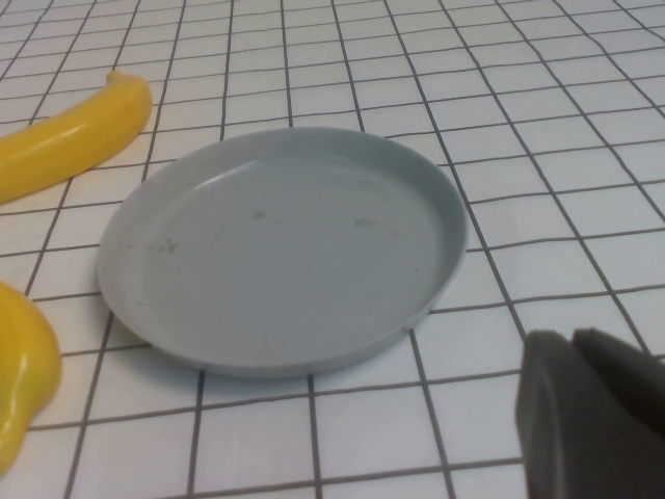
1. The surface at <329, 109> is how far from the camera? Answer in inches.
17.3
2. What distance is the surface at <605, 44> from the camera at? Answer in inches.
19.0
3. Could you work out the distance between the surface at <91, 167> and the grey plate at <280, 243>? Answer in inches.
6.0
